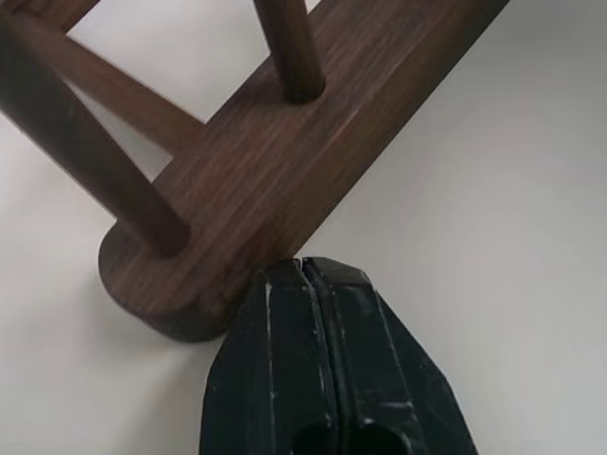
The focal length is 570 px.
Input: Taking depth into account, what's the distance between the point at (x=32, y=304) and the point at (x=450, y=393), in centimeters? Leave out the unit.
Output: 8.5
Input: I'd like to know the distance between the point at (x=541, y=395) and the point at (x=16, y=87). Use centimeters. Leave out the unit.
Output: 8.5
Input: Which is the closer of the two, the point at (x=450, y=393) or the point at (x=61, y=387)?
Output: point at (x=450, y=393)
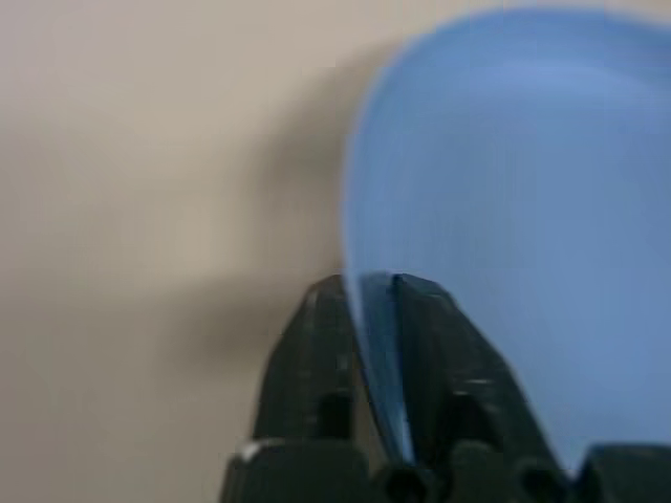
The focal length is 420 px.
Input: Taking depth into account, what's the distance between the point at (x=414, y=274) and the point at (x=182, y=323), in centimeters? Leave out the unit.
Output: 5.9
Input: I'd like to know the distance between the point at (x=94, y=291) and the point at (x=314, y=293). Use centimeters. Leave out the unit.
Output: 5.6
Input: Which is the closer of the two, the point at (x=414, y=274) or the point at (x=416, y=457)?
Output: point at (x=416, y=457)
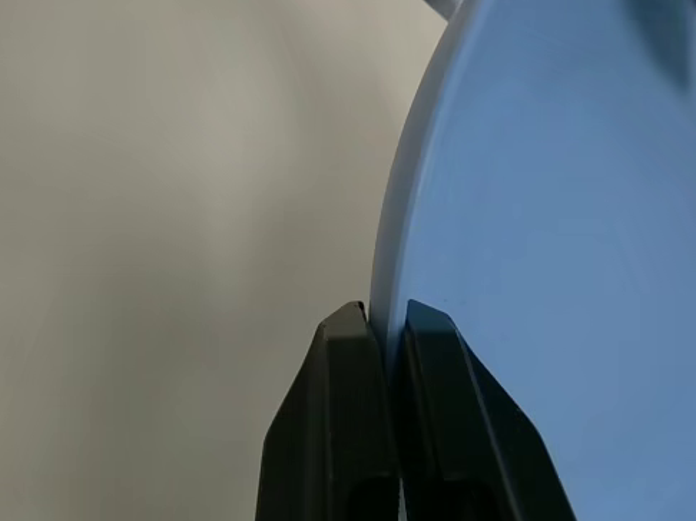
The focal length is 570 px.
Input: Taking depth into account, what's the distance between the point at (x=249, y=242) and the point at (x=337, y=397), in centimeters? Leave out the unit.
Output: 16.8
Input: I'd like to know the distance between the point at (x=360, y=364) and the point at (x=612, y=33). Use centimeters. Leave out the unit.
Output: 10.4
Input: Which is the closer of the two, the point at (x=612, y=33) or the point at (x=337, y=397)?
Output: point at (x=337, y=397)
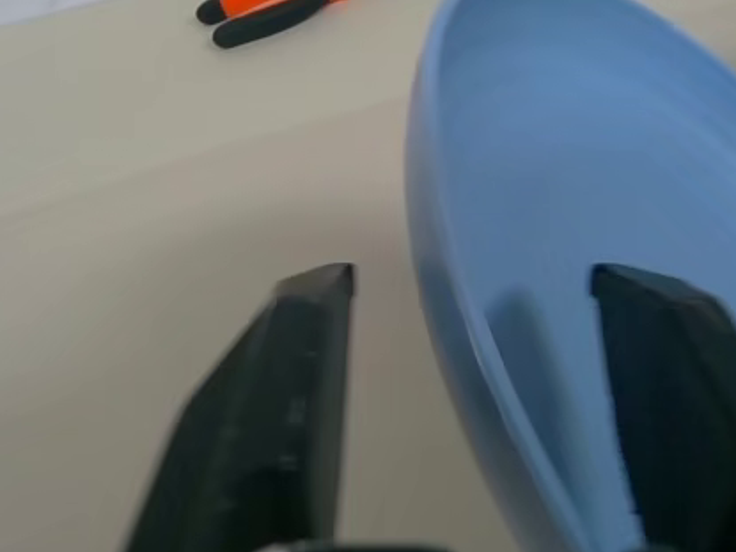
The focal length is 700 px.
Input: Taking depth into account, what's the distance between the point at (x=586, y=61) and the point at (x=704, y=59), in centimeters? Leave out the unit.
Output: 5.2
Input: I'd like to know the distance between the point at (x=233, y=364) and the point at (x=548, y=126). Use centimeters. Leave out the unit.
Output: 12.3
